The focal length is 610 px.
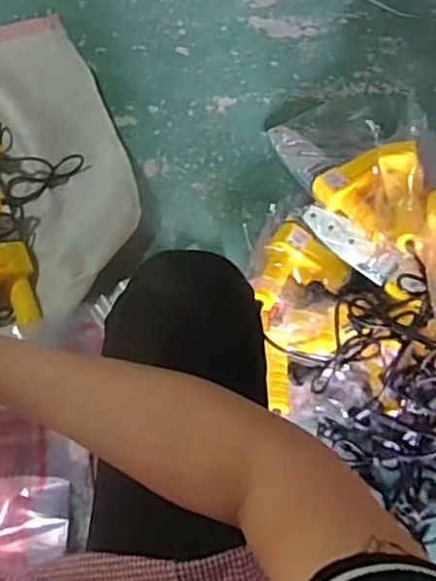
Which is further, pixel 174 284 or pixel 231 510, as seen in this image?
pixel 174 284

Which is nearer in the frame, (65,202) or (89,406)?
(89,406)

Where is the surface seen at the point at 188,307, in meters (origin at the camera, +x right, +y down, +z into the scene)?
(-0.026, 0.012, 0.517)

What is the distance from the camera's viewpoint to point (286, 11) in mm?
1206

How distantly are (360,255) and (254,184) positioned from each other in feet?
0.716

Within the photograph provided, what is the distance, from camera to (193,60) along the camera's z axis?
1.131 metres

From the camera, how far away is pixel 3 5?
42.49 inches

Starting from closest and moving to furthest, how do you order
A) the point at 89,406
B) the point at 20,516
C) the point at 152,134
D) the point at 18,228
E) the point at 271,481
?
the point at 271,481 < the point at 89,406 < the point at 20,516 < the point at 18,228 < the point at 152,134

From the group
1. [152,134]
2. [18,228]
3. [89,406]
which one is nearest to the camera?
[89,406]

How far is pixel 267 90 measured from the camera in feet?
3.732

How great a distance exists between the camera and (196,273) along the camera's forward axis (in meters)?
0.513

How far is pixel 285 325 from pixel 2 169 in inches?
20.23

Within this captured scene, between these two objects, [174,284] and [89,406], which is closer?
[89,406]

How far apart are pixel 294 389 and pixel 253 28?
692 mm

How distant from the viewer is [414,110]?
1.048 meters

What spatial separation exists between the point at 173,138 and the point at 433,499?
0.657m

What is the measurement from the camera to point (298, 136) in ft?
3.556

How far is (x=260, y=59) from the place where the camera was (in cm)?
115.6

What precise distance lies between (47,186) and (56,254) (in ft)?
0.446

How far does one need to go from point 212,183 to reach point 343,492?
0.746 meters

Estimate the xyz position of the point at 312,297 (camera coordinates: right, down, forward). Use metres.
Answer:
(0.136, 0.004, 0.962)

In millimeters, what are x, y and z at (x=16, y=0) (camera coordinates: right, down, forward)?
(-396, -572, 1092)

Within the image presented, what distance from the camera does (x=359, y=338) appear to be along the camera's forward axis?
89.8 centimetres
